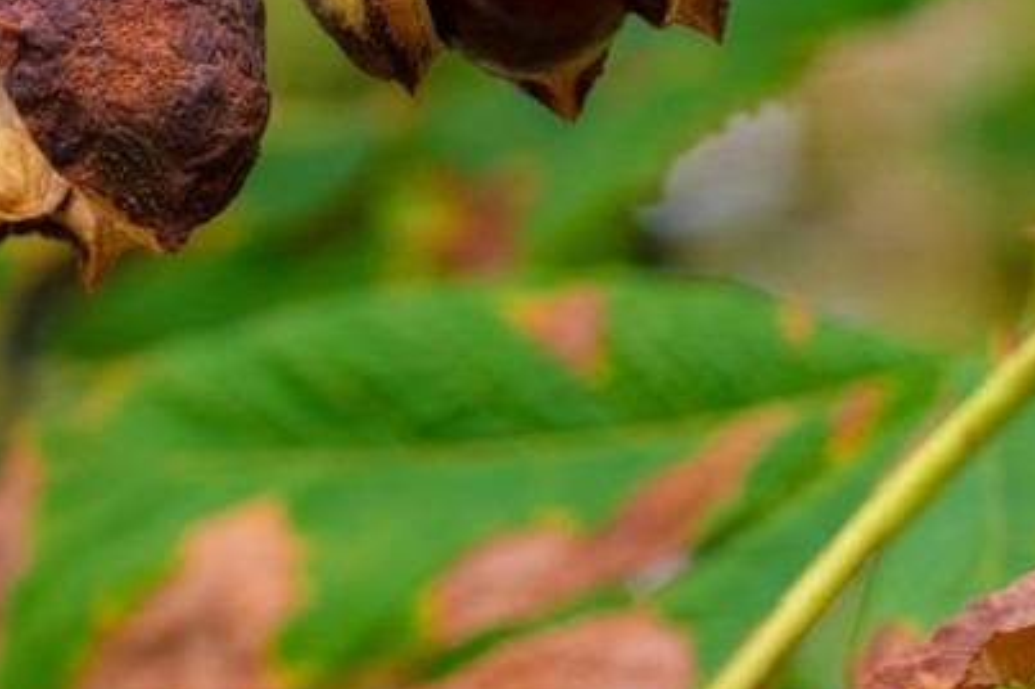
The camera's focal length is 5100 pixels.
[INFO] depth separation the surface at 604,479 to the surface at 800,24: 16.9 cm.
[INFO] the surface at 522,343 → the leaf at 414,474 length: 2.6 cm.
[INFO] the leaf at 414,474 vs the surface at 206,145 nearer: The surface at 206,145.
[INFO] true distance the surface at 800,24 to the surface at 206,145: 37.4 cm.
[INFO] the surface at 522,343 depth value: 74.6 cm.
